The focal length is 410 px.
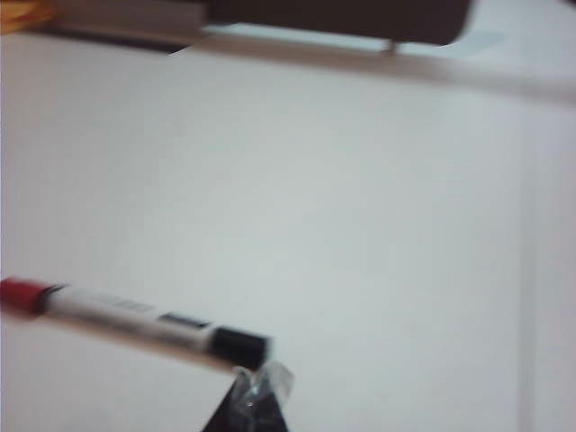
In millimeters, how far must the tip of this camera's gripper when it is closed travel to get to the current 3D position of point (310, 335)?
151

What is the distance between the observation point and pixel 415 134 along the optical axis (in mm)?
439

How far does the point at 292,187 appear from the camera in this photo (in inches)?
14.27

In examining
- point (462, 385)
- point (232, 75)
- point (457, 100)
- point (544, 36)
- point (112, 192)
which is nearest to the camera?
point (462, 385)

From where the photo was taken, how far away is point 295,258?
292 mm

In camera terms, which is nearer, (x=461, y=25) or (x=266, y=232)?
(x=266, y=232)

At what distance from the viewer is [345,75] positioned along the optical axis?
1.902 ft

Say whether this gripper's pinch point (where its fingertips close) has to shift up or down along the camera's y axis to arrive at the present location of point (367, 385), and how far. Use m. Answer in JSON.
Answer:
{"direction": "down", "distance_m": 0.053}

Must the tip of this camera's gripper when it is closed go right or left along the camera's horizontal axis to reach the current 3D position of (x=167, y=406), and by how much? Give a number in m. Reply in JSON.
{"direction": "left", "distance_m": 0.055}

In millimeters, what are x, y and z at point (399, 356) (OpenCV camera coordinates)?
(60, 80, 231)

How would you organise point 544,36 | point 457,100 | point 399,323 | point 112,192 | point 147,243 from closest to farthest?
1. point 399,323
2. point 147,243
3. point 112,192
4. point 457,100
5. point 544,36

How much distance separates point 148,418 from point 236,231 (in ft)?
0.473

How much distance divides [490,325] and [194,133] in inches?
13.18

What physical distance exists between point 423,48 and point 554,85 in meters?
0.211

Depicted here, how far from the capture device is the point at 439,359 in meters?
0.229

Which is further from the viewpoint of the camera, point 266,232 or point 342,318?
point 266,232

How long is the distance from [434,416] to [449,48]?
627mm

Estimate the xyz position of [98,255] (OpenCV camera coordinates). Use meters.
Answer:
(-0.140, 0.029, 0.295)

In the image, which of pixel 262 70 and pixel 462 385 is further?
pixel 262 70

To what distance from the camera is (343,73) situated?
58.7 centimetres

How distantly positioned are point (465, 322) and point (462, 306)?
1.3 centimetres

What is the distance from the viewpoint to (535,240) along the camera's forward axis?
12.11 inches

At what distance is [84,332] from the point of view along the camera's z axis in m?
0.243

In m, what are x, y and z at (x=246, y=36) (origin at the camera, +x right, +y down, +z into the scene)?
(-0.084, -0.318, 0.733)

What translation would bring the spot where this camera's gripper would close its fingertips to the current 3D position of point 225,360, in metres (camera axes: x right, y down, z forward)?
(-0.029, 0.044, 0.132)

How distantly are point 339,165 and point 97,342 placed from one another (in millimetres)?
251

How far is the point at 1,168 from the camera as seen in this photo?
1.270 ft
